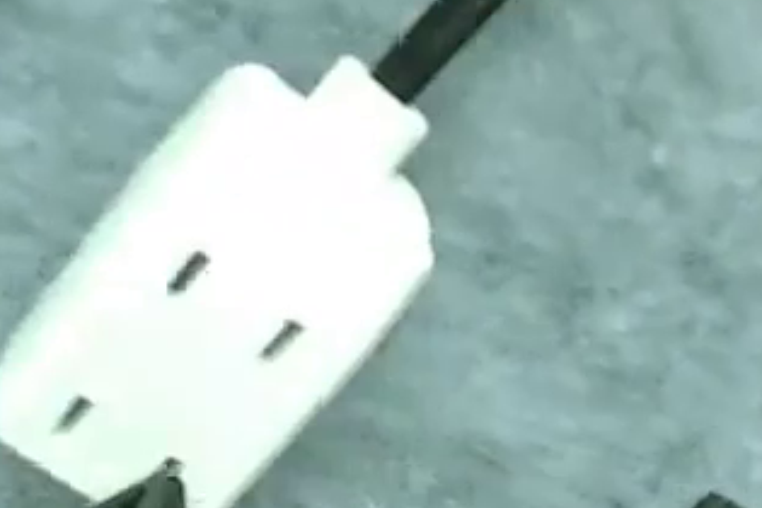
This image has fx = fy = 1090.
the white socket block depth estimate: 4.5 in.
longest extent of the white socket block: 2.2 in.
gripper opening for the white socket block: 1.3 in.
